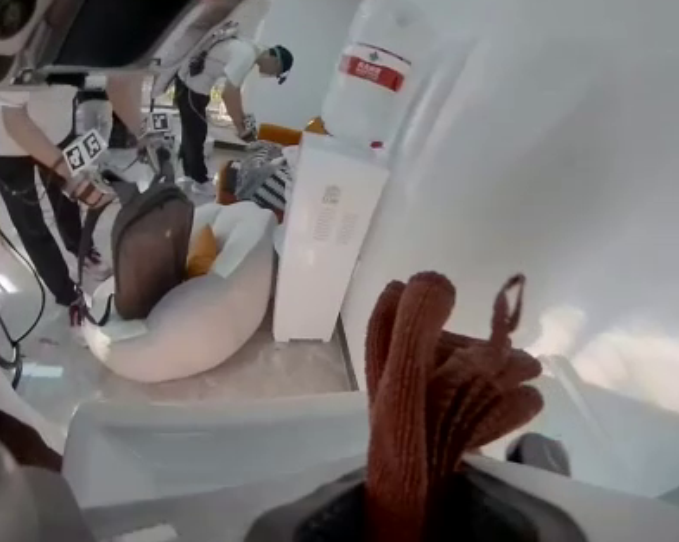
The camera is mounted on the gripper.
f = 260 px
Query: Tell me how far into the scene the spot at pixel (455, 206) sits, measured from the camera.
(A) 33.2 cm
(B) 56.3 cm
Result: B
Query: What depth does the camera see the spot at pixel (470, 87) at?
(A) 27.4 cm
(B) 39.5 cm
(C) 82.4 cm
(D) 57.1 cm
Result: D
Query: What's the camera depth reading for the spot at pixel (287, 149)?
(A) 157.2 cm
(B) 95.2 cm
(C) 57.6 cm
(D) 259.5 cm
Result: A
Query: Is the spot at pixel (508, 157) less than 17 cm away from where the picture was taken?
(A) Yes
(B) No
Result: B
Query: the spot at pixel (227, 325) vs the spot at pixel (301, 301), which is further away
(A) the spot at pixel (301, 301)
(B) the spot at pixel (227, 325)
Result: A
Query: Depth to the spot at pixel (448, 197), please.
(A) 218.3 cm
(B) 59.3 cm
(C) 113.7 cm
Result: B
